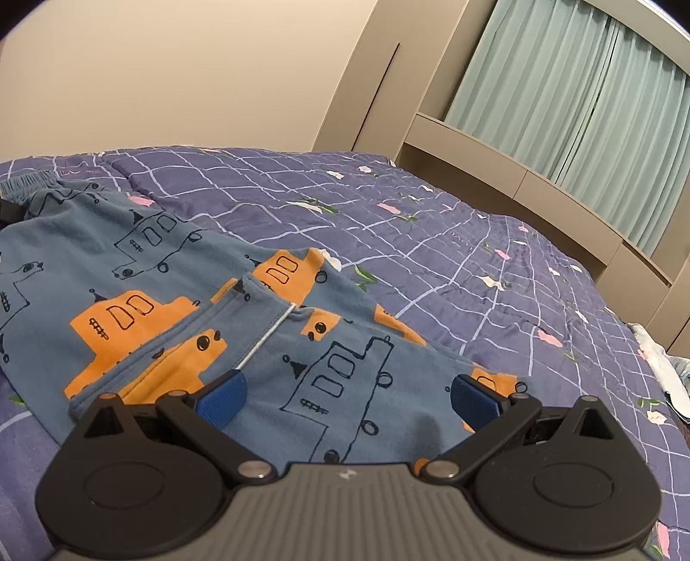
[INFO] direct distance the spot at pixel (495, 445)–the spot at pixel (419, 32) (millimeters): 2124
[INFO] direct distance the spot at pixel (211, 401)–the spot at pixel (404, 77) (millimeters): 1997
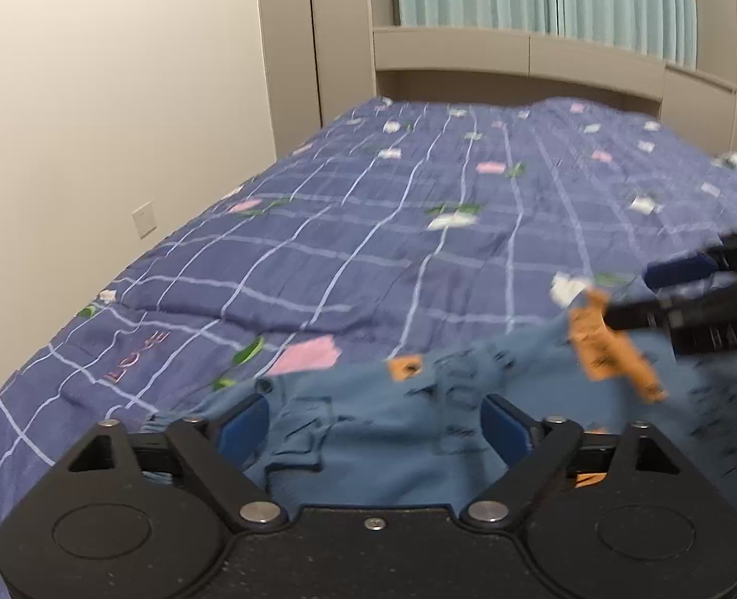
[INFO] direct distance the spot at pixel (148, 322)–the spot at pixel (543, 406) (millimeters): 280
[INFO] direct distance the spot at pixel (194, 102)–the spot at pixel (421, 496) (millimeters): 1579
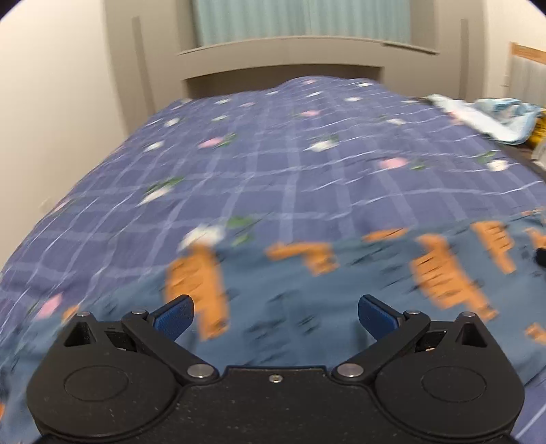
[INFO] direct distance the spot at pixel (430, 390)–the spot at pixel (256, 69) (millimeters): 1910
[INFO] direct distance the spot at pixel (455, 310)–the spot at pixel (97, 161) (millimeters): 1838
